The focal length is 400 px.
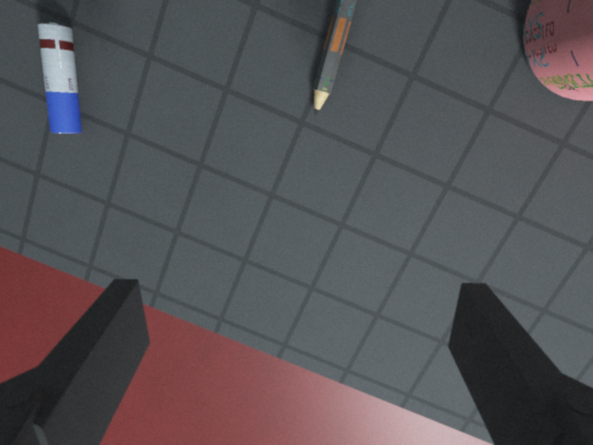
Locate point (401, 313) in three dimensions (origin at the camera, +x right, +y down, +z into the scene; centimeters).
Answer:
(6.1, 5.3, 23.1)

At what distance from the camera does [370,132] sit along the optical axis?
203 mm

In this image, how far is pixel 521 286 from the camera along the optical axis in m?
0.221

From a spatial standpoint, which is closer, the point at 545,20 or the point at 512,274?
the point at 545,20

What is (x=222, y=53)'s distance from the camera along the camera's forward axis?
0.198 meters

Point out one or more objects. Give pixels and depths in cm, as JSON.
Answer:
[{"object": "battery", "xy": [60, 78], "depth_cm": 19.3}]

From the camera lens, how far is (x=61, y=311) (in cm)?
24.7

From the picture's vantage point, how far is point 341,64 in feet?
0.641

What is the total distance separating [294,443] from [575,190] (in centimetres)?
22.6

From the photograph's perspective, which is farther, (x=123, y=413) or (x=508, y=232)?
(x=123, y=413)

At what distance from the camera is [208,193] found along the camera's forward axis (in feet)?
0.715

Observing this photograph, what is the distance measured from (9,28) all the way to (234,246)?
0.158 metres

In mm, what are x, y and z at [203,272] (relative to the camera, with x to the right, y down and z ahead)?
(-54, 29, 231)

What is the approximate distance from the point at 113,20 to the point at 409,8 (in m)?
0.143

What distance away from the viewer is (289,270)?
8.96 inches

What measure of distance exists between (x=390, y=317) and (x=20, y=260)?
8.75 inches

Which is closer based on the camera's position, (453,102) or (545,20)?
(545,20)

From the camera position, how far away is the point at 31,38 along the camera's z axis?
20.1cm
